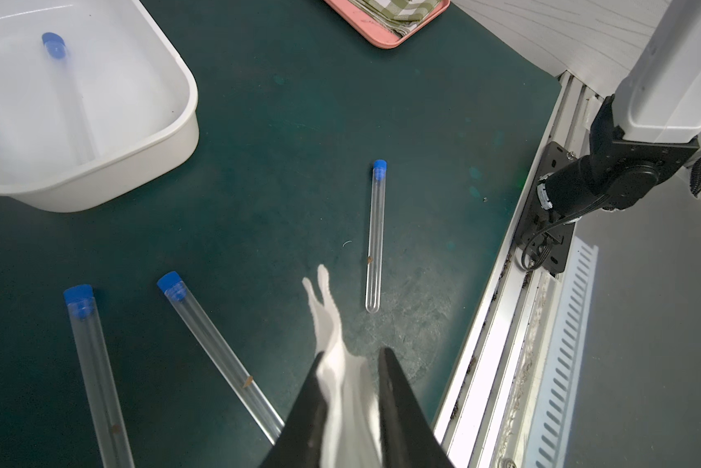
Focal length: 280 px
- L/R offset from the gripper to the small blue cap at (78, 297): 8.2 inches to the left
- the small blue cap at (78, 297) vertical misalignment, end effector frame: 2.4 inches down
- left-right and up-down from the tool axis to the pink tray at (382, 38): 1.6 inches to the right, then 4.6 inches up
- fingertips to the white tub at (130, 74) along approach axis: 10.3 inches
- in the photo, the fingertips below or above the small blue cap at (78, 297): below
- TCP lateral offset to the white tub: 9.4 inches to the left
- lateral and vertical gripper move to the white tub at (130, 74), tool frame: 9.4 inches to the left, then 3.1 inches up
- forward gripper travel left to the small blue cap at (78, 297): 3.8 inches
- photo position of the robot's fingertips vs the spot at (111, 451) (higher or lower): higher
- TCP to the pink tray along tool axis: 16.4 inches
